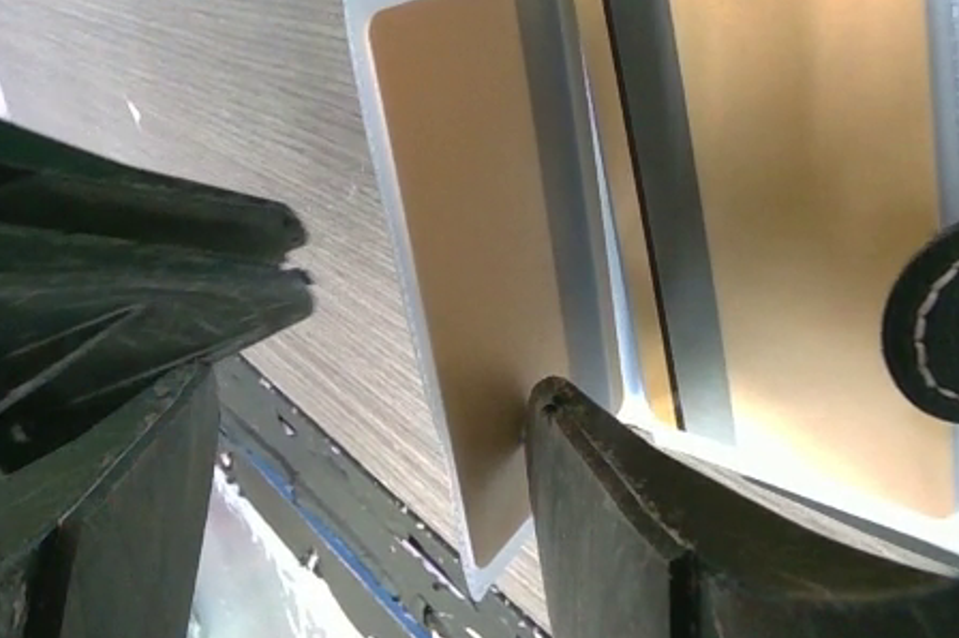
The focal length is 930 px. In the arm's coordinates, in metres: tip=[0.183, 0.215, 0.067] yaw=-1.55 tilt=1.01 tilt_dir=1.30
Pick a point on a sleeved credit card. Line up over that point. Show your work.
Sleeved credit card: pixel (465, 242)
Where the gripper would land: (593, 287)
Error right in the picture ≈ 0.009 m (as if seen from straight overhead; perspective puts the point's pixel left of the landing spot)
Error up in the picture ≈ 0.029 m
Picture right, in the arm's axes = (cos(yaw), sin(yaw)) = (cos(-1.55), sin(-1.55)) = (0.021, -1.000)
Picture up, in the arm's axes = (-sin(yaw), cos(yaw)) = (1.000, 0.021)
Move = error right × picture right + error up × picture up = 0.009 × (0.021, -1.000) + 0.029 × (1.000, 0.021) = (0.029, -0.008) m
Target = tip + move = (0.183, 0.215) + (0.029, -0.008) = (0.212, 0.207) m
Distance to move = √(0.029² + (-0.008)²) = 0.030 m
Lined up to begin with (within 0.02 m)? 0.030 ≥ 0.02, so no
